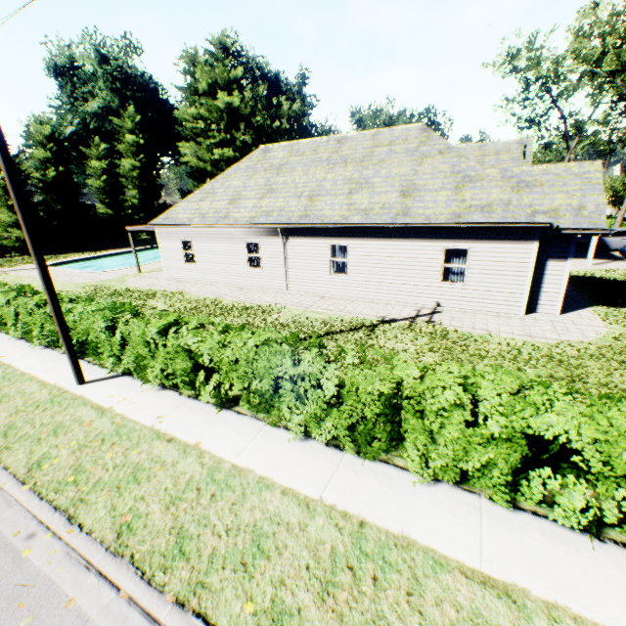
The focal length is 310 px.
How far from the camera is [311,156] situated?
17.6m

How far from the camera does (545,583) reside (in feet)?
12.2

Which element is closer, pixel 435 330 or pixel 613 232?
pixel 435 330

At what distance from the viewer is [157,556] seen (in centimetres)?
420

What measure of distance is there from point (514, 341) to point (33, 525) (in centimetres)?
1209

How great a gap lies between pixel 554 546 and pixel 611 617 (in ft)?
2.47

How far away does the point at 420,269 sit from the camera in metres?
13.2

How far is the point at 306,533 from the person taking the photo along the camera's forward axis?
4.39 m

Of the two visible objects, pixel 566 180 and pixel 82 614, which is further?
pixel 566 180

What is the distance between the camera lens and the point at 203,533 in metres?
4.46

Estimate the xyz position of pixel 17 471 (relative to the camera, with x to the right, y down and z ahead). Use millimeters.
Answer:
(-5343, 2870, 5652)

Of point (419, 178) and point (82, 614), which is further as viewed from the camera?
point (419, 178)

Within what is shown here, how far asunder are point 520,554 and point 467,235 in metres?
10.5

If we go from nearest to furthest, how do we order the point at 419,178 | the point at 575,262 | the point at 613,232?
the point at 419,178 < the point at 575,262 < the point at 613,232

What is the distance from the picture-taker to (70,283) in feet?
67.2

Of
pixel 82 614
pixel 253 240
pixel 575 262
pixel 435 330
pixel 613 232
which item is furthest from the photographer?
pixel 613 232

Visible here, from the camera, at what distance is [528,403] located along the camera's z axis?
192 inches

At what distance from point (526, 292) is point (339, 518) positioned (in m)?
11.0

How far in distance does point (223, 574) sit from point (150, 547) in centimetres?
117

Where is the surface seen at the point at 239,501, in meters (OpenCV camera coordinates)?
(-1.16, 2.96, 4.91)

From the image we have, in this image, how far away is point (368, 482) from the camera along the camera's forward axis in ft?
16.9

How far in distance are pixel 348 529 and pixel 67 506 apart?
4.43 meters

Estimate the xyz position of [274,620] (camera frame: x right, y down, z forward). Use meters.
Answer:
(-0.43, 3.44, 3.50)
